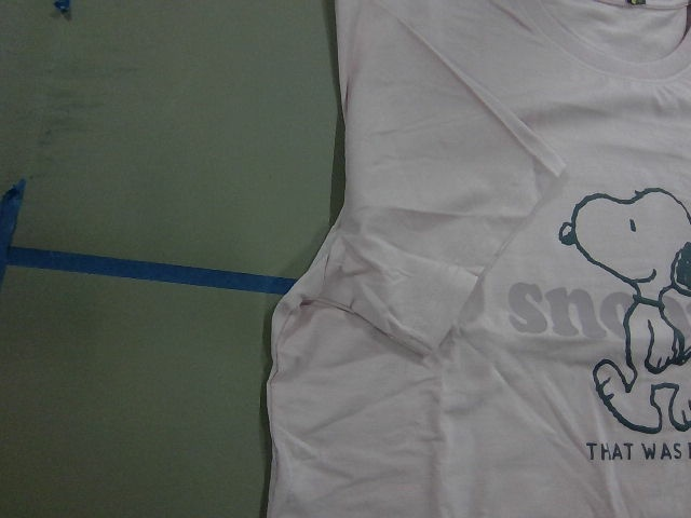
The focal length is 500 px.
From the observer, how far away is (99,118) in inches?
11.40

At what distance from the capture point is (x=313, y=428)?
27.9 centimetres

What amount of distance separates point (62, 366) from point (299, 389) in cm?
12.4

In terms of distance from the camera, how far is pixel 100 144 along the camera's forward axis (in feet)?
0.941

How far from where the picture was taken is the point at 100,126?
0.947 feet

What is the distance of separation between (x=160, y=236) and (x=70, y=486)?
13.5 cm

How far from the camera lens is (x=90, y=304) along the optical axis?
26.8 cm

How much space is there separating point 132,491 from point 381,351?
0.151 metres

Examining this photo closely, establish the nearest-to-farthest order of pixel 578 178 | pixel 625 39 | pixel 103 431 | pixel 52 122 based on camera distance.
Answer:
pixel 103 431
pixel 52 122
pixel 578 178
pixel 625 39

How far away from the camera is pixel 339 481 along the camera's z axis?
277mm

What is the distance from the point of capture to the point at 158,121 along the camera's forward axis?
297 millimetres

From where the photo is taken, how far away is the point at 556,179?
1.149 feet

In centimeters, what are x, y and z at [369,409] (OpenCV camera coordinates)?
(1.4, 8.5, 28.8)

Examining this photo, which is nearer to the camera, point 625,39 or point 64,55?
point 64,55

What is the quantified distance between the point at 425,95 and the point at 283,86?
97mm

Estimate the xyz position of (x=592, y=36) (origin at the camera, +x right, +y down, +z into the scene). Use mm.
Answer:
(189, -174, 385)

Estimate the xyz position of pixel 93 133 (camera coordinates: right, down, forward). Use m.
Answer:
(-0.144, -0.074, 0.287)

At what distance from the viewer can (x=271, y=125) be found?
312 millimetres

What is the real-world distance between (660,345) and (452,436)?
16.4 cm

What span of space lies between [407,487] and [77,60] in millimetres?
312

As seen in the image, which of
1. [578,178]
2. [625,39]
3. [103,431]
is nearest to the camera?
[103,431]

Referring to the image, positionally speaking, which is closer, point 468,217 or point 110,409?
point 110,409

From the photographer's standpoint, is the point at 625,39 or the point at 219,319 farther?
the point at 625,39
